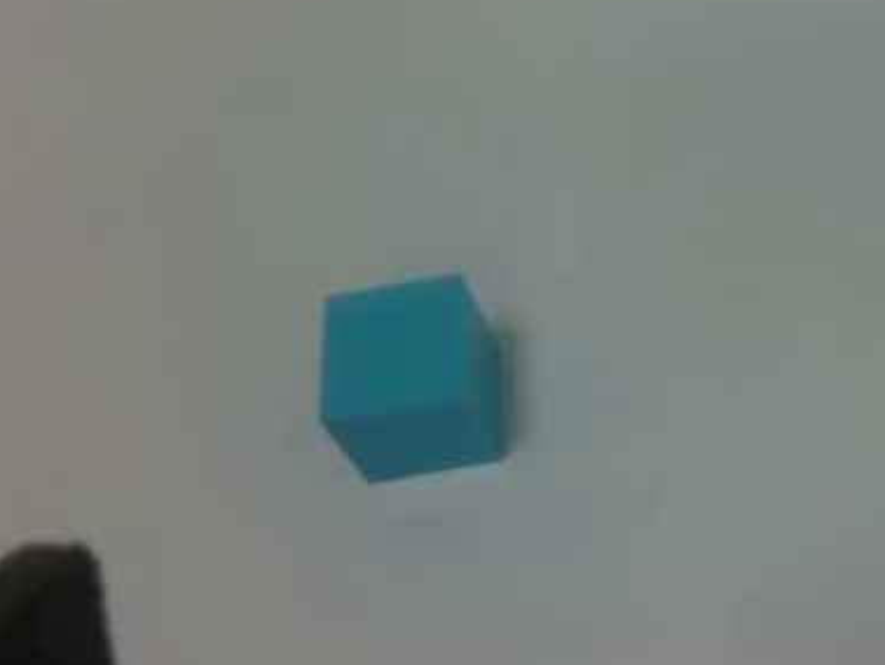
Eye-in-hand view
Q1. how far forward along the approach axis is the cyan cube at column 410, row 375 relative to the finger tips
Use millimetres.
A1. 247 mm forward.

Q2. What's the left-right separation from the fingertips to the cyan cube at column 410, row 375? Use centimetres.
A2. From here, 5.3 cm left.

